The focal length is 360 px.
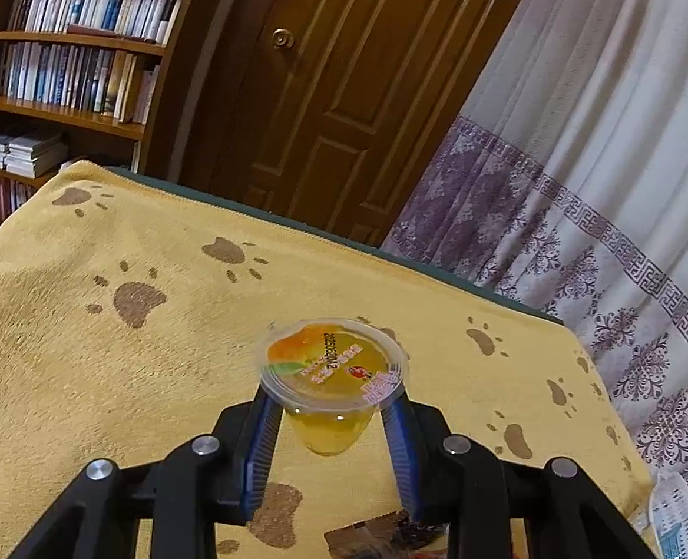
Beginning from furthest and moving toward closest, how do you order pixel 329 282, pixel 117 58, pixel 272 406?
pixel 117 58
pixel 329 282
pixel 272 406

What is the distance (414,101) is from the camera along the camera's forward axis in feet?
3.627

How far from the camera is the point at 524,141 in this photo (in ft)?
2.670

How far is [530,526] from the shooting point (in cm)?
6.0

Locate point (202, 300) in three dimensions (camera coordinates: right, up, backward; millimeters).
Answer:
(-112, -16, -274)

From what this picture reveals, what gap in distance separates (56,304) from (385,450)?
26.3 cm

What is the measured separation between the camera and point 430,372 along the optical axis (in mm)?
335

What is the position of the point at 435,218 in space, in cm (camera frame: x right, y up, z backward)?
(26.5, 17.8, -102.2)

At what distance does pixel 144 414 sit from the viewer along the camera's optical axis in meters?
0.183

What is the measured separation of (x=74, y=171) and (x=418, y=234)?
928 mm

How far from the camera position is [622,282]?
0.503m

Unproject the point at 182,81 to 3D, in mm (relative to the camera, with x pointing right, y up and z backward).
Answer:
(-497, 619, -925)

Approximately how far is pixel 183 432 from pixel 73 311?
0.382 feet

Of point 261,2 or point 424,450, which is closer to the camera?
point 424,450

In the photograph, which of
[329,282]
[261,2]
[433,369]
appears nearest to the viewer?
[433,369]

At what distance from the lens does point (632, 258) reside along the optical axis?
496mm

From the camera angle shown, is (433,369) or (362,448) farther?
(433,369)

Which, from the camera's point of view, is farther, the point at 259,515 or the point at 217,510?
the point at 259,515

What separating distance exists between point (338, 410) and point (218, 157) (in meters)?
1.267

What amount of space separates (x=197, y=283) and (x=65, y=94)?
1120 mm

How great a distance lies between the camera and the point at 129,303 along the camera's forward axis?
9.14 inches

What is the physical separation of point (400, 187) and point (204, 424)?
120.4 centimetres

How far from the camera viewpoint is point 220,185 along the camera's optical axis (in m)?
1.241
